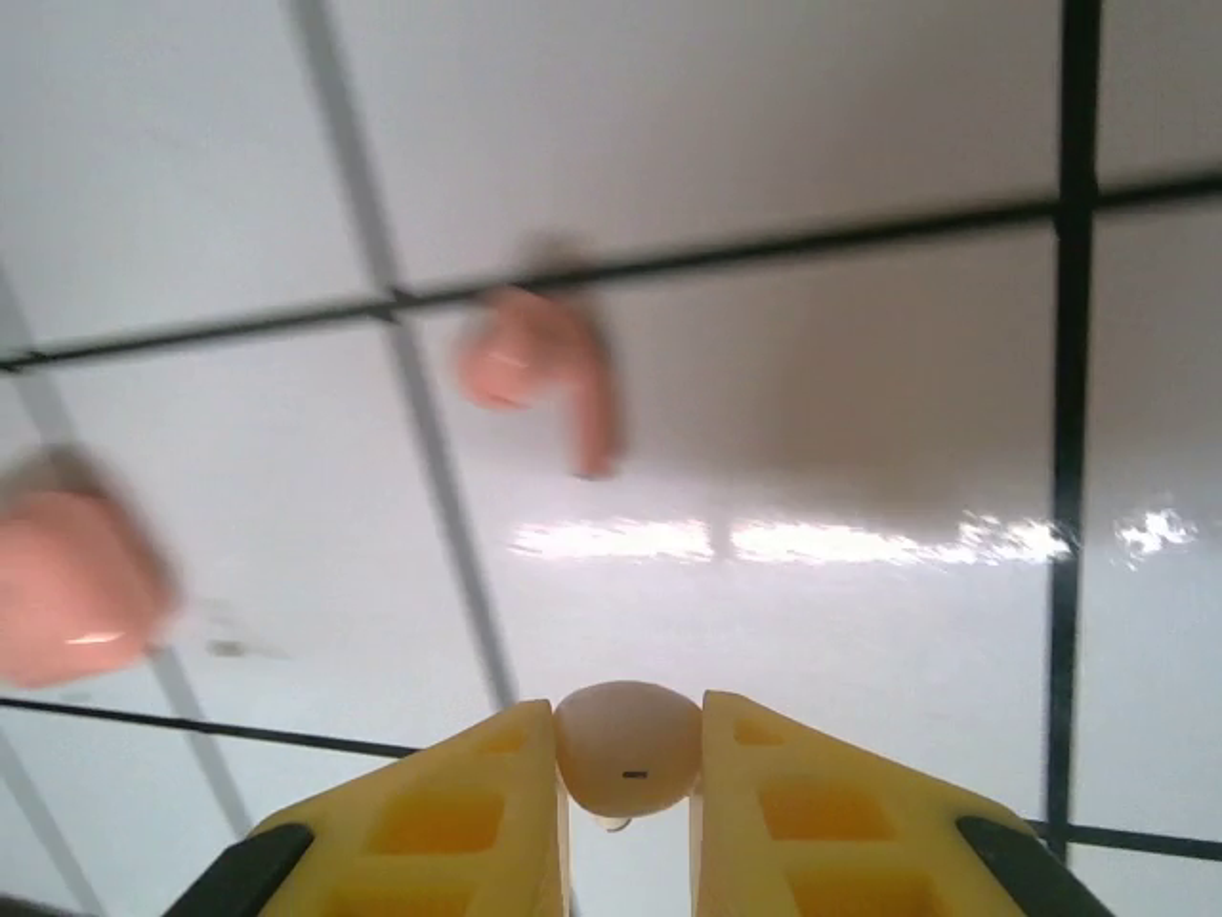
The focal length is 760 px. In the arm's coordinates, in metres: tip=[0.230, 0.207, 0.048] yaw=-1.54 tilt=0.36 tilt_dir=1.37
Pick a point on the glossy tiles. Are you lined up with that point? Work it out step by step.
Glossy tiles: at (802, 541)
Spot straight below the gripper: (627, 744)
Offset right in the image ≈ 0.015 m
Offset up in the image ≈ 0.011 m
Image right, in the arm's axes = (cos(yaw), sin(yaw)) = (cos(-1.54), sin(-1.54)) = (0.031, -1.000)
Image up, in the arm's axes = (-sin(yaw), cos(yaw)) = (1.000, 0.031)
Move = offset right × image right + offset up × image up = 0.015 × (0.031, -1.000) + 0.011 × (1.000, 0.031) = (0.011, -0.015) m
New position = tip + move = (0.230, 0.207) + (0.011, -0.015) = (0.241, 0.192) m
Length of the move = √(0.011² + (-0.015)²) = 0.019 m
Lined up (within 0.02 m)? 0.019 < 0.02, so yes
